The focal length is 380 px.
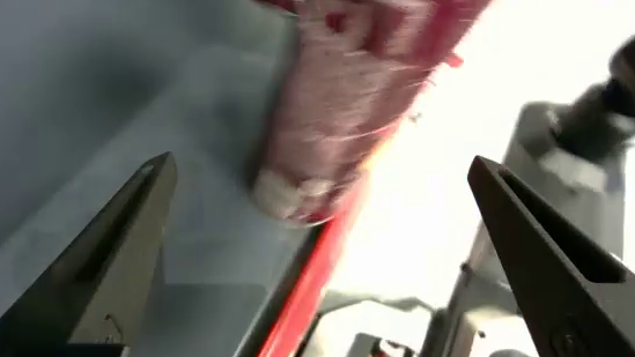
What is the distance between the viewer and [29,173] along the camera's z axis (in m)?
0.21

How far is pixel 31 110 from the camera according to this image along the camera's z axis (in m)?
0.23

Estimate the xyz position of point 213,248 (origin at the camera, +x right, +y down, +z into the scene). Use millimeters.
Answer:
(-60, 41, 217)

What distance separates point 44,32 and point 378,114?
25.5 centimetres

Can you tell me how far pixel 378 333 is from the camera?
100.1cm

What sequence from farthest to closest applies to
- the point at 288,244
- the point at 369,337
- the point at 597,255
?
the point at 369,337 → the point at 288,244 → the point at 597,255

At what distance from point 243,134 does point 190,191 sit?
2.15 inches

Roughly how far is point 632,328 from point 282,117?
13.6cm

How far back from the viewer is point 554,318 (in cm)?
8.8

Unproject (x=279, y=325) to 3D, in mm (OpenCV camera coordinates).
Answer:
(-21, 82, 210)

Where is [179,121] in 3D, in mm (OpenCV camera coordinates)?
(-93, -38, 252)

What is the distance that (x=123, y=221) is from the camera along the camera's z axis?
0.09 metres

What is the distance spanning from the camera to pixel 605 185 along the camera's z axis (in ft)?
1.55

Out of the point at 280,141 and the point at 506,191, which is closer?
the point at 506,191

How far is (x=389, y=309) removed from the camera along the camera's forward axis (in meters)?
1.04

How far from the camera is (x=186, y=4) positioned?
0.30 meters

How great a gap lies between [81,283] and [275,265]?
153mm

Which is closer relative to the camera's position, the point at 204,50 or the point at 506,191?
the point at 506,191

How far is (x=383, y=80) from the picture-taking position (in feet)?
0.44

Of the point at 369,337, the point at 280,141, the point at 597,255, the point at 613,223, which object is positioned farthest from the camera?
the point at 369,337

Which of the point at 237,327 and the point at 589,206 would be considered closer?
the point at 237,327

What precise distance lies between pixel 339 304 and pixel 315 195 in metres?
0.89

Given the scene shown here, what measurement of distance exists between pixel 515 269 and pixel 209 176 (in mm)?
183
